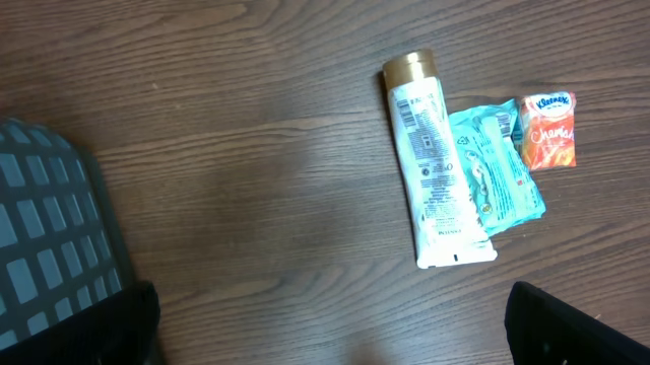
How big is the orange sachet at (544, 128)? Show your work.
True size ≈ 7.1 cm
Edges: (544, 94), (544, 168)
Size in pixels = 168 − 94 = 74 px
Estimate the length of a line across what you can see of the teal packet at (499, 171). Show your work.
True size ≈ 12.3 cm
Edges: (480, 106), (515, 225)
Size in pixels = √((515 − 480)² + (225 − 106)²) = 124 px
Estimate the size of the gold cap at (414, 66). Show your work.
True size ≈ 4.6 cm
Edges: (384, 76), (433, 61)
Size in pixels = √((433 − 384)² + (76 − 61)²) = 51 px
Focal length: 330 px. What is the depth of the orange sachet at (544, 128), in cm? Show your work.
Depth = focal length × true size / size in pixels = 330 × 7.1 / 74 = 31.7 cm
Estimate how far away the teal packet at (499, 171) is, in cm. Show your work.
Depth = focal length × true size / size in pixels = 330 × 12.3 / 124 = 32.7 cm
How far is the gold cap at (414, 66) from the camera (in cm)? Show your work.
Depth = focal length × true size / size in pixels = 330 × 4.6 / 51 = 29.8 cm
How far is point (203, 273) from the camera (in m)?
0.349
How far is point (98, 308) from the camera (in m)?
0.073
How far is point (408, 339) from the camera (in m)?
0.360
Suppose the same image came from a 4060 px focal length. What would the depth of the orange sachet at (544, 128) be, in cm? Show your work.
Depth = focal length × true size / size in pixels = 4060 × 7.1 / 74 = 389.5 cm
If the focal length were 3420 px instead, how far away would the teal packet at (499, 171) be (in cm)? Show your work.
Depth = focal length × true size / size in pixels = 3420 × 12.3 / 124 = 339.2 cm
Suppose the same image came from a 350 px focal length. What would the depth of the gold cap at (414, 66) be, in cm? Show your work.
Depth = focal length × true size / size in pixels = 350 × 4.6 / 51 = 31.6 cm
